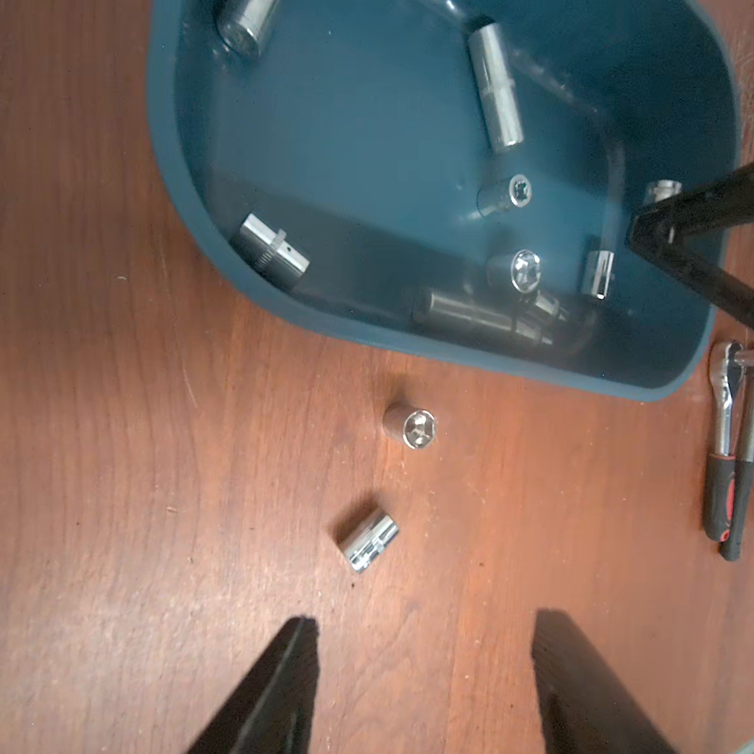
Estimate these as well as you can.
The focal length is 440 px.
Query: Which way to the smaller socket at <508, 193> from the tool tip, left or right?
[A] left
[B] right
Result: B
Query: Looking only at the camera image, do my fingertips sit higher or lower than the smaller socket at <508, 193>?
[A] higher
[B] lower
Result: B
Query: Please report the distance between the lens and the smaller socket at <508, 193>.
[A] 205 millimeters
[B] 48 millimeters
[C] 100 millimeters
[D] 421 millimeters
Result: A
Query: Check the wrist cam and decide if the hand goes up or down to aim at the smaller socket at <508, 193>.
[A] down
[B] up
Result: B
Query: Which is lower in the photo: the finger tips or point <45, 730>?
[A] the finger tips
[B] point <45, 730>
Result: B
